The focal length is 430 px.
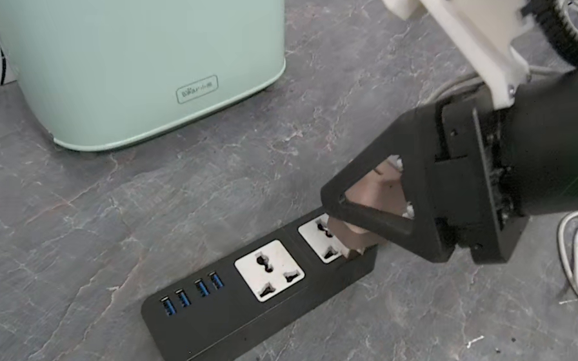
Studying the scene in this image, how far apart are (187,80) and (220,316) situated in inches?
7.78

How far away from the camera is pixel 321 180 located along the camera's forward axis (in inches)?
14.80

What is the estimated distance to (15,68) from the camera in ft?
1.127

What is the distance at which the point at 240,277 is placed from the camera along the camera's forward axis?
27.1 centimetres

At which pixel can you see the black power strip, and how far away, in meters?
[249, 307], 0.257 meters

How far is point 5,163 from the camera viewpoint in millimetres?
380

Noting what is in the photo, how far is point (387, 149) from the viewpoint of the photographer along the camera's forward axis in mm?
202

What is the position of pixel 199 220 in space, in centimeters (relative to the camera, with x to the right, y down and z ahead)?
(-6.8, 3.1, 34.2)

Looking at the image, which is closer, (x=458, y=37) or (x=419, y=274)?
(x=458, y=37)

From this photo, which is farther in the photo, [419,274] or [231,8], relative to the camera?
[231,8]

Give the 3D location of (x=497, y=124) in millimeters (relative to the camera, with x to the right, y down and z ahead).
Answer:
(90, -22, 182)

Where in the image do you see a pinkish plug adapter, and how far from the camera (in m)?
[373, 203], 0.227 m

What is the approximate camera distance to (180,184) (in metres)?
0.369

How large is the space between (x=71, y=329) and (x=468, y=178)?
0.253m

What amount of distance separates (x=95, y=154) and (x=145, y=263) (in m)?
0.122

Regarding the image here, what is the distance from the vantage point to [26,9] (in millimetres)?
296

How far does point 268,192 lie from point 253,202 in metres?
0.016

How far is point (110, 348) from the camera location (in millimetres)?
271
